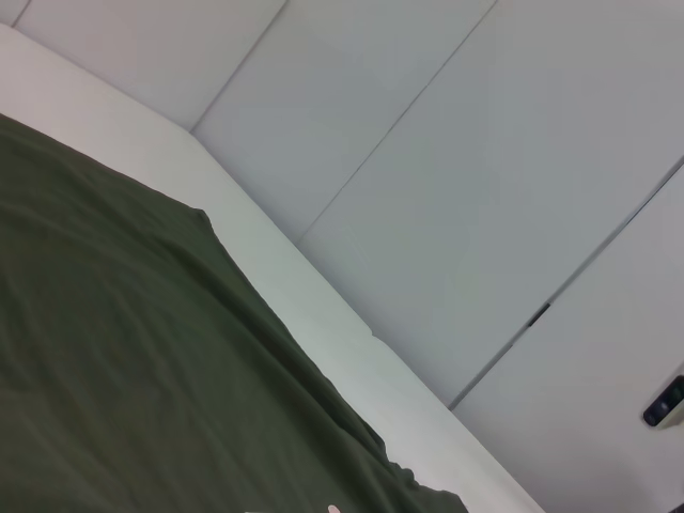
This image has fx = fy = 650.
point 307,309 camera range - 80.7 cm
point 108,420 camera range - 34.6 cm
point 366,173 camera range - 105.2 cm
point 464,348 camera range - 91.8 cm
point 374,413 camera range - 66.4 cm
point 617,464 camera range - 80.4 cm
